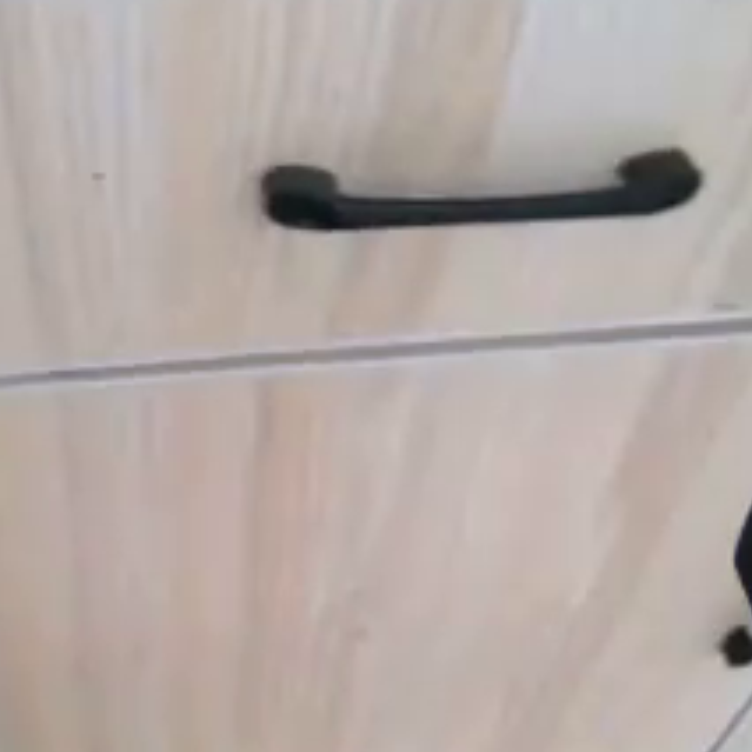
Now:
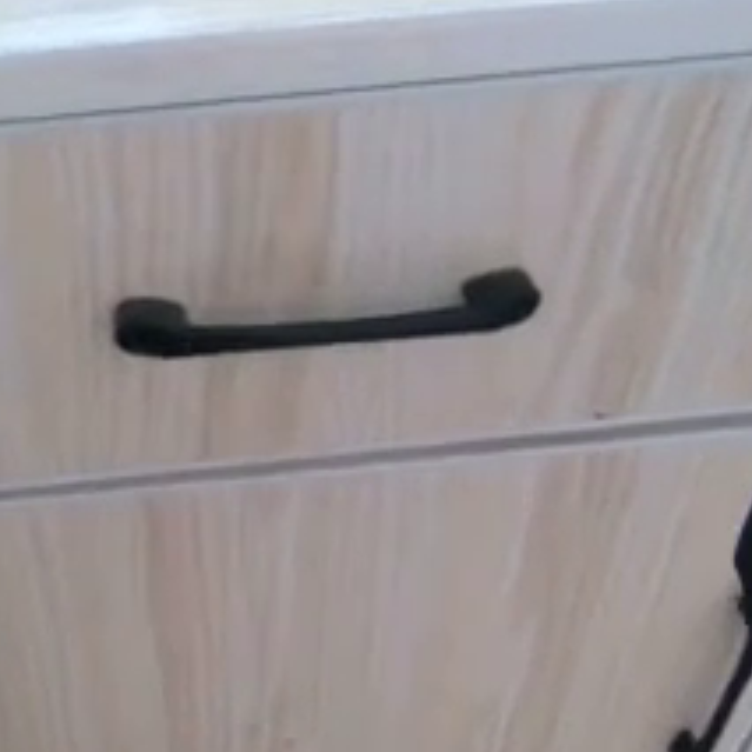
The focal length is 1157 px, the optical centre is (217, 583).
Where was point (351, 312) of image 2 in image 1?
[505, 188]
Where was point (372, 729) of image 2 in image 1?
[440, 621]
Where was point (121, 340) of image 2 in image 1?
[266, 210]
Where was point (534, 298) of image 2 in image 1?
[692, 181]
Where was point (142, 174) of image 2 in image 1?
[321, 27]
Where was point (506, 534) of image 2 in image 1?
[608, 428]
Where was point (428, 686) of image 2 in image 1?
[502, 579]
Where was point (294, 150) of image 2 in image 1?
[483, 6]
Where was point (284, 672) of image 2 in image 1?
[363, 562]
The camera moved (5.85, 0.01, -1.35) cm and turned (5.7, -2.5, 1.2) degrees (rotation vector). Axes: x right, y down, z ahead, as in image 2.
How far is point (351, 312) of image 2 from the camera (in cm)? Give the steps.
Same point in image 1: (505, 188)
Lens distortion: small
With the camera's turn undone = (505, 188) rotated by (-5.7, 2.5, -1.2) degrees = (543, 303)
Disparity in x = 543 - 351 = 192 px
Pixels from centre = 543 - 217 = 326 px
Depth = (focal length · move right - pixels from centre · move ahead) / disparity = (1157 · 5.85 - 326 · (-1.35)) / 192 = (6768.45 - (-440.1)) / 192 = 7208.55 / 192 = 37.5 cm
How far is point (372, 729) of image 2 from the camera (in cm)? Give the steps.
Same point in image 1: (440, 621)
Lens distortion: small
With the camera's turn undone = (440, 621) rotated by (-5.7, 2.5, -1.2) degrees = (497, 733)
Disparity in x = 497 - 372 = 125 px
Pixels from centre = 497 - 217 = 280 px
Depth = (focal length · move right - pixels from centre · move ahead) / disparity = (1157 · 5.85 - 280 · (-1.35)) / 125 = (6768.45 - (-378)) / 125 = 7146.45 / 125 = 57.2 cm
